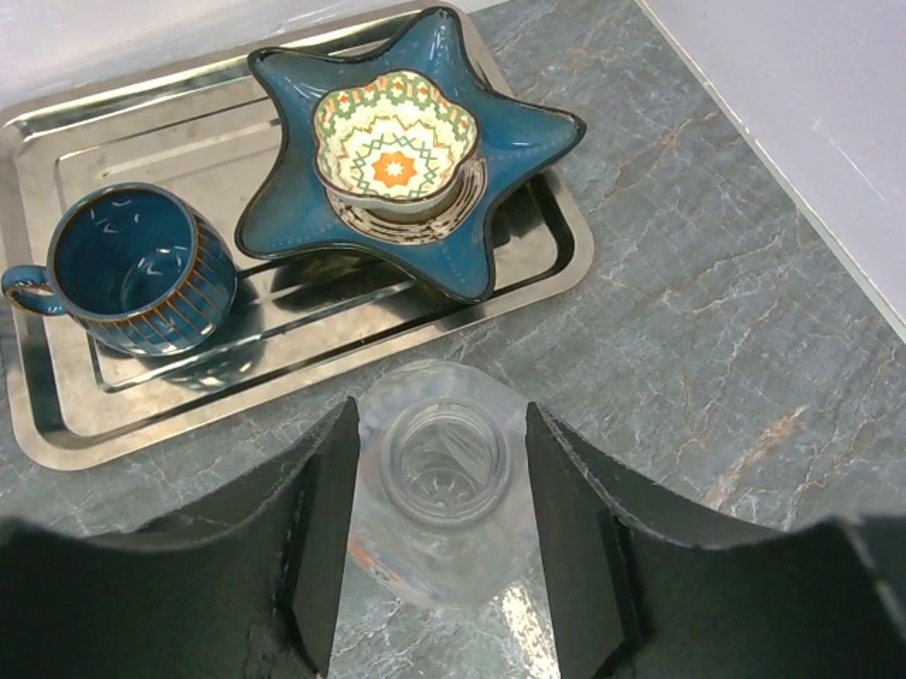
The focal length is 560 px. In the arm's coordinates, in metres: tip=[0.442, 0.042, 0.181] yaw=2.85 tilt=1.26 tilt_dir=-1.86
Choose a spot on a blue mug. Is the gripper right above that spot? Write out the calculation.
Blue mug: pixel (139, 269)
Where the gripper would land: (441, 493)
Offset right in the image: about -0.177 m
Offset up in the image: about 0.123 m
Image right, in the arm's axes = (cos(yaw), sin(yaw)) = (cos(2.85), sin(2.85)) = (-0.958, 0.287)
Image up, in the arm's axes = (-sin(yaw), cos(yaw)) = (-0.287, -0.958)
Move = offset right * image right + offset up * image up = -0.177 * (-0.958, 0.287) + 0.123 * (-0.287, -0.958) = (0.134, -0.169) m
Goal = tip + move = (0.442, 0.042) + (0.134, -0.169) = (0.576, -0.127) m
Length of the move = sqrt(0.134^2 + (-0.169)^2) = 0.216 m
Lined up (within 0.02 m)? 0.216 >= 0.02, so no
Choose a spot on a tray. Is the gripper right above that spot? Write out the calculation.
Tray: pixel (190, 128)
Where the gripper would land: (441, 493)
Offset right in the image: about -0.174 m
Offset up in the image: about 0.242 m
Image right, in the arm's axes = (cos(yaw), sin(yaw)) = (cos(2.85), sin(2.85)) = (-0.958, 0.287)
Image up, in the arm's axes = (-sin(yaw), cos(yaw)) = (-0.287, -0.958)
Move = offset right * image right + offset up * image up = -0.174 * (-0.958, 0.287) + 0.242 * (-0.287, -0.958) = (0.097, -0.282) m
Goal = tip + move = (0.442, 0.042) + (0.097, -0.282) = (0.539, -0.240) m
Length of the move = sqrt(0.097^2 + (-0.282)^2) = 0.298 m
Lined up (within 0.02 m)? 0.298 >= 0.02, so no
